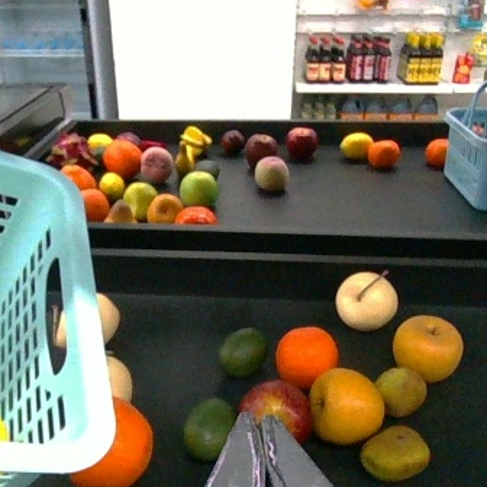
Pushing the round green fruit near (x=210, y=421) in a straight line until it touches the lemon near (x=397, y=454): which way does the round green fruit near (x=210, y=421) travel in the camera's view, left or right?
right
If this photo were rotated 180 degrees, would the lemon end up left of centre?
yes
